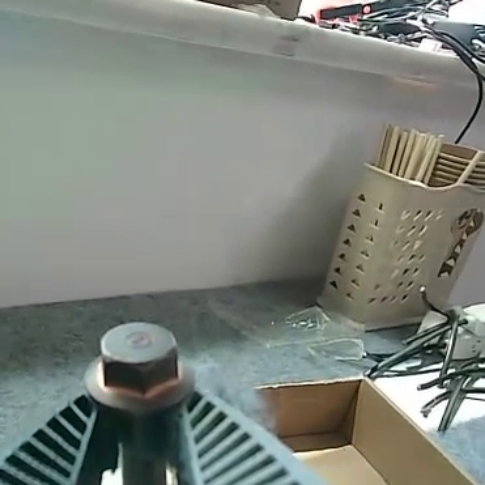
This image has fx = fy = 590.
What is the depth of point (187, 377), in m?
0.12
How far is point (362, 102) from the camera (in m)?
0.61
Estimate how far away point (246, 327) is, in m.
0.57
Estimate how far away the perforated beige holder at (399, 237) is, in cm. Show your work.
Actual span ≈ 15.3 cm
Opposite edges: (367, 329), (428, 187)
Span in pixels = √((428 - 367)² + (329 - 187)²) = 155 px
Distance = focal length · actual span / span in pixels = 590 · 15.3 / 155 = 58.2 cm
